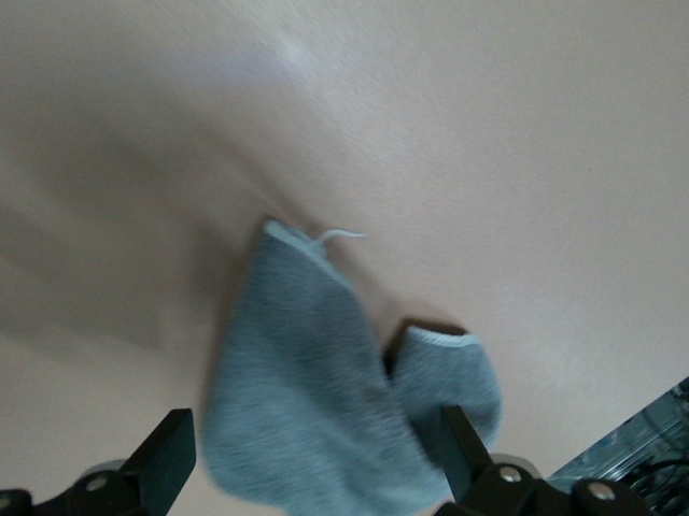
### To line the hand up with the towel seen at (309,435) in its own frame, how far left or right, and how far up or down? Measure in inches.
left: 0.4 inches and down: 1.8 inches

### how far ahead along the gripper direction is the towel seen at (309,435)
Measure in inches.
2.4 inches

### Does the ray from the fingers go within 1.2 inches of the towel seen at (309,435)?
no

